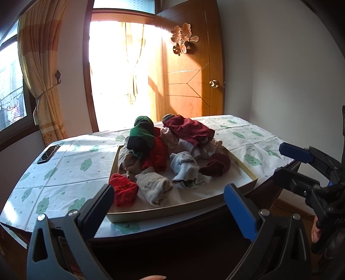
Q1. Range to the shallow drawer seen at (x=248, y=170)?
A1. 25.7 centimetres.

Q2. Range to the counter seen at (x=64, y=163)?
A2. 34.7 centimetres.

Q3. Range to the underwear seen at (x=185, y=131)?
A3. 33.0 centimetres.

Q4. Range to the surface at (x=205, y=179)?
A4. 27.3 centimetres.

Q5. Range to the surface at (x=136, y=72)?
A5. 252.7 centimetres.

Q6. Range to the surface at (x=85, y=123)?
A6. 98.6 centimetres.

